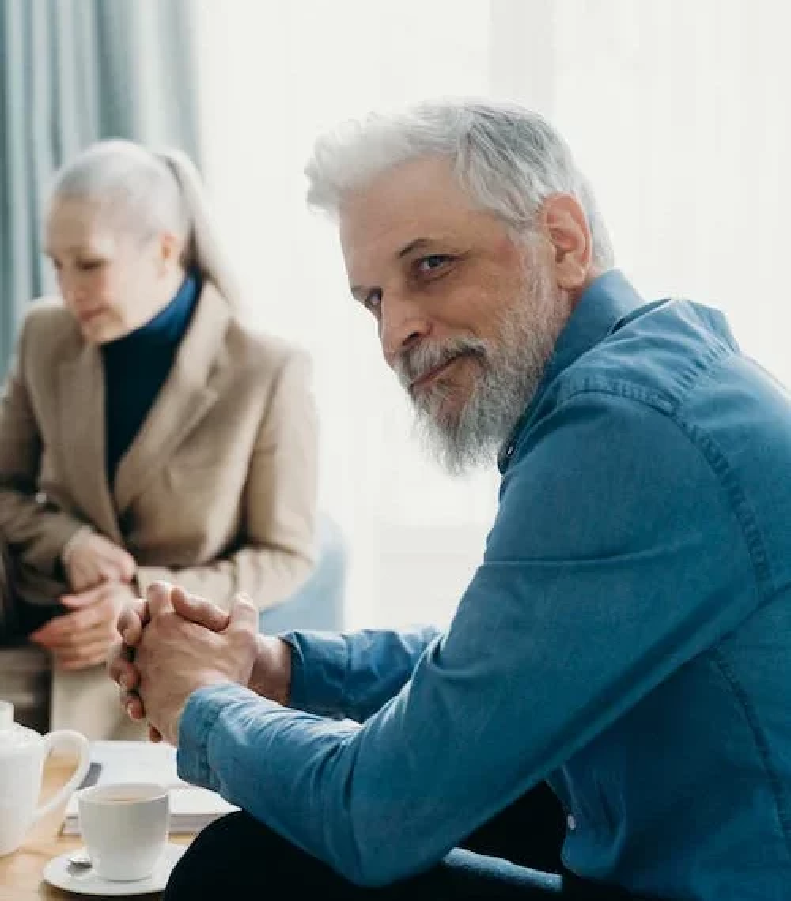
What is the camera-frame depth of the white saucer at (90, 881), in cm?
155.9
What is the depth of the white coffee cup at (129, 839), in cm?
155.1
